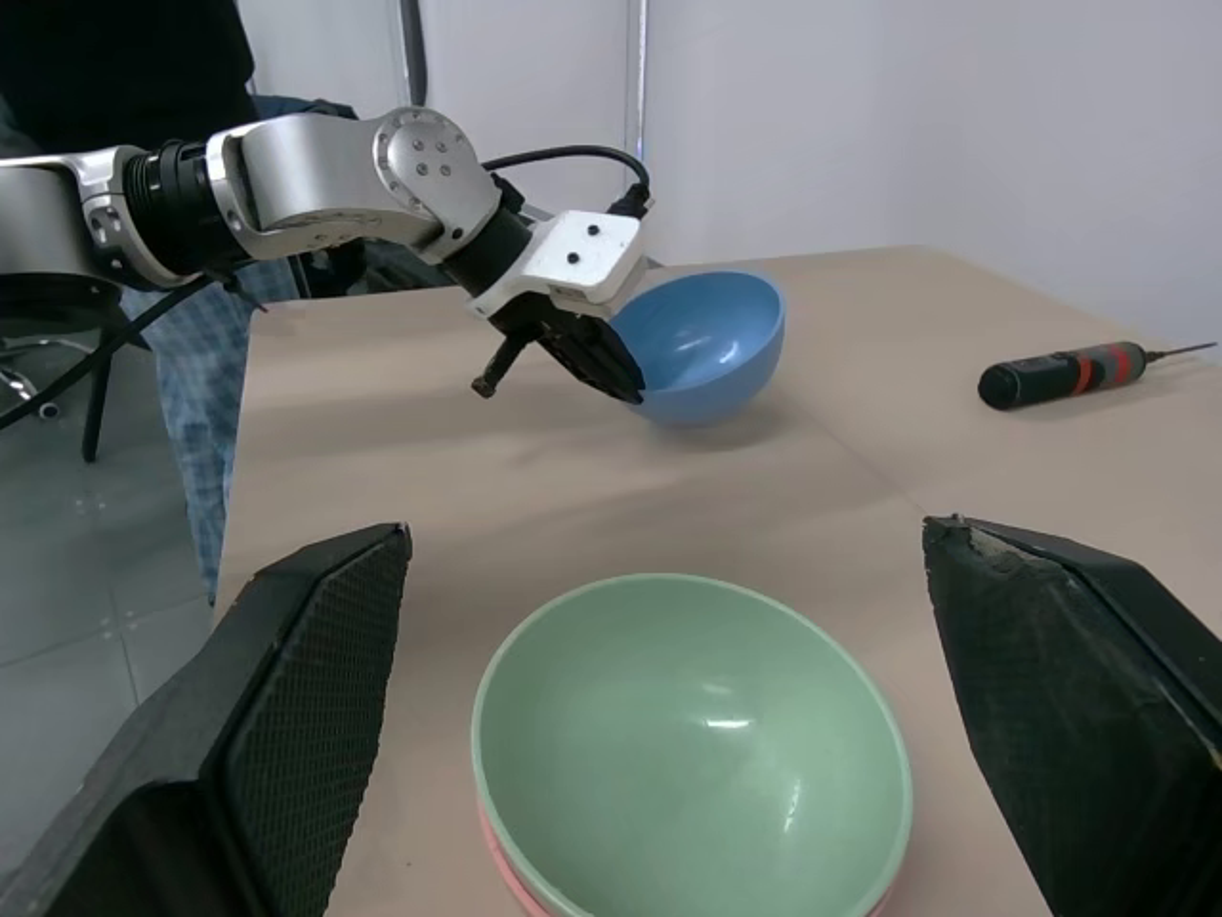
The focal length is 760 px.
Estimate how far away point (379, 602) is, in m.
0.090
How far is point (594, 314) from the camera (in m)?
0.373
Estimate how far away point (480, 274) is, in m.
0.377
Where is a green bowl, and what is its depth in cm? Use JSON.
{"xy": [684, 753], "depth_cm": 29.5}
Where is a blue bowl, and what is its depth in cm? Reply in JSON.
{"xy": [701, 333], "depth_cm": 53.0}
